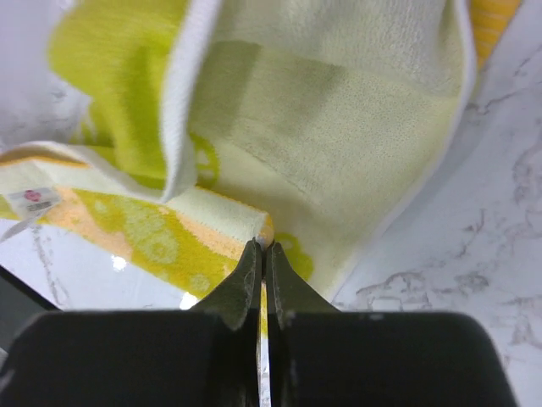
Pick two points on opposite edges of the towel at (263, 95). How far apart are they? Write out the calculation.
Physical size ≈ 13.6 cm
Edge pixels: (67, 15), (437, 166)
Size in pixels = √((437 - 67)² + (166 - 15)²) = 400 px
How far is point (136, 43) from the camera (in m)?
0.085
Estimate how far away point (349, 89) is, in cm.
13.3
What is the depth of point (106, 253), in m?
0.238
